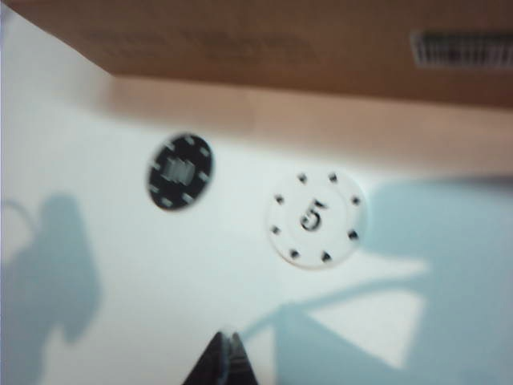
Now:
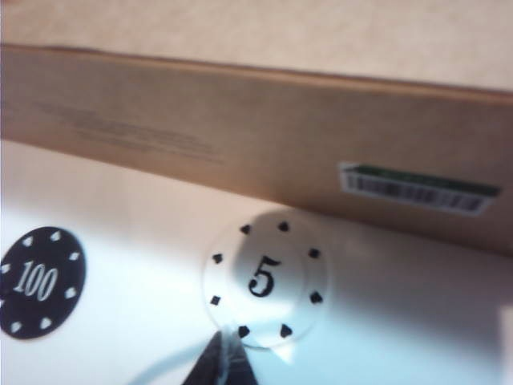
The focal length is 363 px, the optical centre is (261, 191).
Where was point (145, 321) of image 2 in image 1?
[259, 195]
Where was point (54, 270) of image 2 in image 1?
[192, 166]
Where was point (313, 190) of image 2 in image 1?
[391, 75]
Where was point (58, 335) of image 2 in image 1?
[197, 209]
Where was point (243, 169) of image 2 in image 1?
[334, 63]
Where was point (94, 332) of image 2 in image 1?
[223, 205]
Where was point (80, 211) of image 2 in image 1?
[208, 122]
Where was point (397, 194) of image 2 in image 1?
[459, 61]
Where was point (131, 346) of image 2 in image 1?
[250, 212]
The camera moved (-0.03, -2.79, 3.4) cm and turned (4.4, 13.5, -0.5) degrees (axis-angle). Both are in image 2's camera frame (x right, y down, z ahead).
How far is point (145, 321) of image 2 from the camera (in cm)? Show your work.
Same point in image 1: (259, 195)
Lens distortion: small
With the camera's turn undone = (259, 195) rotated by (-4.4, -13.5, 0.5) degrees = (171, 223)
Parallax in y = 223 − 321 = -98 px
Pixels from centre = 223 − 191 = 32 px
Depth = (focal length × move down − pixels from centre × move ahead) ÷ parallax = (363 × (-2.79) − 32 × 3.4) ÷ (-98) = (-1012.77 − 108.8) ÷ (-98) = -1121.57 ÷ (-98) = 11.4 cm
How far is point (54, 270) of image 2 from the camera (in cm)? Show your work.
Same point in image 1: (192, 166)
Lens distortion: small
With the camera's turn undone = (192, 166) rotated by (-4.4, -13.5, 0.5) degrees = (98, 192)
Parallax in y = 192 − 270 = -78 px
Pixels from centre = 192 − 191 = 1 px
Depth = (focal length × move down − pixels from centre × move ahead) ÷ parallax = (363 × (-2.79) − 1 × 3.4) ÷ (-78) = (-1012.77 − 3.4) ÷ (-78) = -1016.17 ÷ (-78) = 13.0 cm
